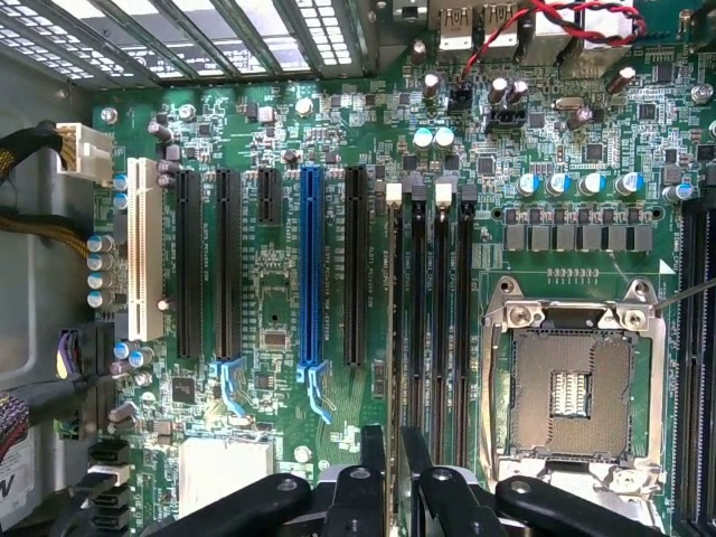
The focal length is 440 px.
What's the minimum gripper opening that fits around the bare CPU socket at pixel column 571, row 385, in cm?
4.9 centimetres
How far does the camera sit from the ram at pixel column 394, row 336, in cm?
19.7 centimetres
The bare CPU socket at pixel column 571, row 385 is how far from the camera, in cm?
19.4 centimetres
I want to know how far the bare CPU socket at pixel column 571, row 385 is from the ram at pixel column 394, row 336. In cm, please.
8.1 centimetres
